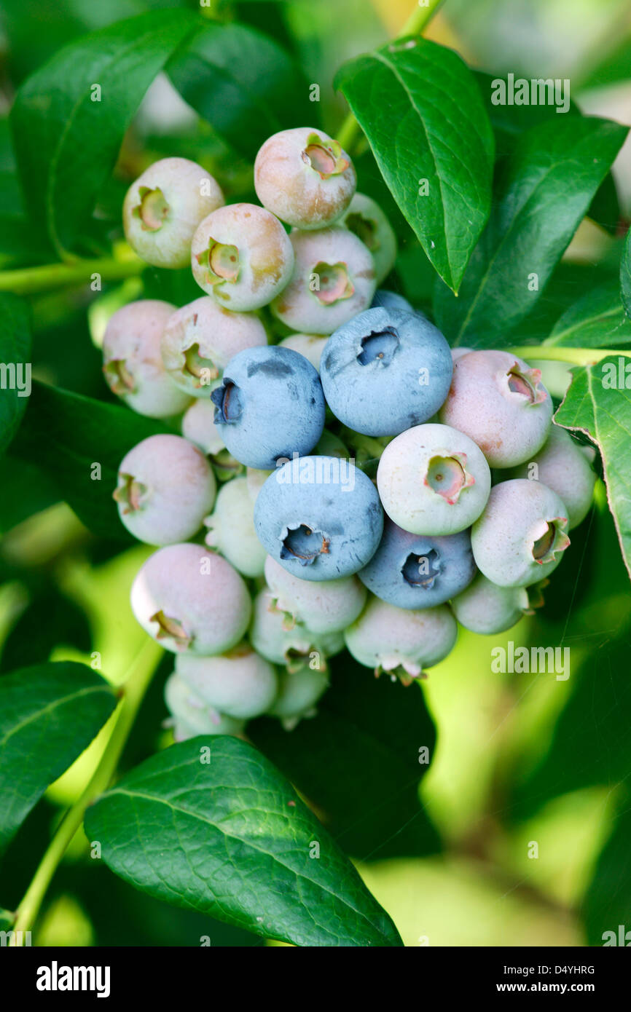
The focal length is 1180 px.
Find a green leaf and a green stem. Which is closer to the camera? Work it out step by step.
Green leaf: pixel (234, 845), depth ≈ 13.9 cm
Green stem: pixel (93, 785), depth ≈ 16.6 cm
Depths: 13.9 < 16.6
Closer to the camera: green leaf
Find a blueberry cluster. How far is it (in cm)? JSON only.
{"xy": [316, 448], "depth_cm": 13.3}
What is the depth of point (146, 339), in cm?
14.9
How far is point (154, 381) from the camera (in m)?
0.150
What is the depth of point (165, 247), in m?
0.143
